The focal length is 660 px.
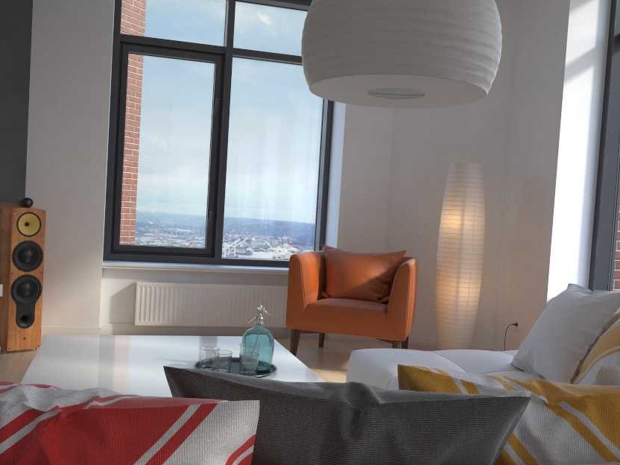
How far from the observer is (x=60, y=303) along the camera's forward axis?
5116 millimetres

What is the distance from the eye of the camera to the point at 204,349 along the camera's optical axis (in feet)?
8.38

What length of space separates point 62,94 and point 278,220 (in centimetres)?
212

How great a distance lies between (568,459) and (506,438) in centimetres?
14

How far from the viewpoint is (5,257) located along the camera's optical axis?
4.48 meters

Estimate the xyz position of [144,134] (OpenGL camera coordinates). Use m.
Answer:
(-1.43, 0.85, -5.70)

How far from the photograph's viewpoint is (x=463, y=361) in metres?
3.17

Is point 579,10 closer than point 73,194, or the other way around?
point 579,10

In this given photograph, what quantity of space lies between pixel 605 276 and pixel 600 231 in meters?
0.33

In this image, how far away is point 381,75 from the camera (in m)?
1.80

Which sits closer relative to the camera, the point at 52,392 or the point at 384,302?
the point at 52,392

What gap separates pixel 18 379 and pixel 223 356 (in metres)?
2.01

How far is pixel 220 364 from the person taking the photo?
250 centimetres

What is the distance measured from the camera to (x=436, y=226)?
18.5 ft

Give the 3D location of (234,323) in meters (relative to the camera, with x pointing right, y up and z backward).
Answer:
(-0.64, -0.77, -5.55)

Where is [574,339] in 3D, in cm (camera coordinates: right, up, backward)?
(109, -44, -274)

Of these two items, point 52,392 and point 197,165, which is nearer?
point 52,392

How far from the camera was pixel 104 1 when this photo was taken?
512 centimetres

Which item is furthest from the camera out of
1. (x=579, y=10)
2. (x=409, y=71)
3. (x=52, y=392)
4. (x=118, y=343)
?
(x=579, y=10)

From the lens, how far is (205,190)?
5.86 metres

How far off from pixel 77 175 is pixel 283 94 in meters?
1.99

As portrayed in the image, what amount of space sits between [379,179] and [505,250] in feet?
4.07

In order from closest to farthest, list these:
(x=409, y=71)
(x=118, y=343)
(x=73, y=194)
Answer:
(x=409, y=71) → (x=118, y=343) → (x=73, y=194)
